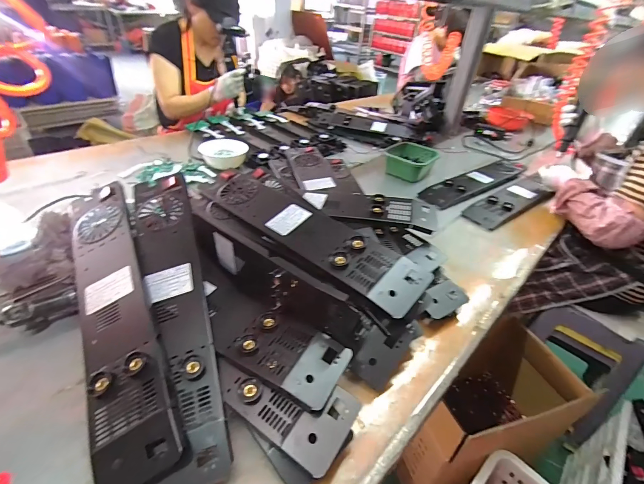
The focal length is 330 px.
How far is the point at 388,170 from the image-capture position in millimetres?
1118

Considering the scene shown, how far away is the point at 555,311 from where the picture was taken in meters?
1.076

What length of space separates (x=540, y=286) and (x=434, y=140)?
720mm

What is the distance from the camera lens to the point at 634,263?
87.9 cm

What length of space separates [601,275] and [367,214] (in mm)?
730

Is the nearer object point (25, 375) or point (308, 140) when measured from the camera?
point (25, 375)

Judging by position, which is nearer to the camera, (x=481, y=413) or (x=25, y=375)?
(x=25, y=375)

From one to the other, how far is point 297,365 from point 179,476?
0.169 m

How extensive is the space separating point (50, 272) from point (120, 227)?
195 mm

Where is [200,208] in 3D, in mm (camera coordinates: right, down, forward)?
(-246, -68, 659)

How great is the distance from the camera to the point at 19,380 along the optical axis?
541 mm

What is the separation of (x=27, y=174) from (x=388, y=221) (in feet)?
3.103

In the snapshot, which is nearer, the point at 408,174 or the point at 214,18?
the point at 408,174

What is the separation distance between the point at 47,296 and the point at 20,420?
0.231 meters

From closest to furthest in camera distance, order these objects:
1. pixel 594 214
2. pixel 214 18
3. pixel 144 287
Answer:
1. pixel 144 287
2. pixel 594 214
3. pixel 214 18

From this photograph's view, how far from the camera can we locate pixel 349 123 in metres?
1.466

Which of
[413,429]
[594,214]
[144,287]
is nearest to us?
[413,429]

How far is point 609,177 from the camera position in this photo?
85.6 cm

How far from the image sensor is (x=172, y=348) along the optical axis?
17.11 inches

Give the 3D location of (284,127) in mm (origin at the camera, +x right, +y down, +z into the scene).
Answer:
(-163, -502, 1435)

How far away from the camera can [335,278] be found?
1.618ft

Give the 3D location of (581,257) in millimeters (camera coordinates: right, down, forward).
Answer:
(750, 46, 944)

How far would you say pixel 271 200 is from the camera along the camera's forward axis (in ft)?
2.141
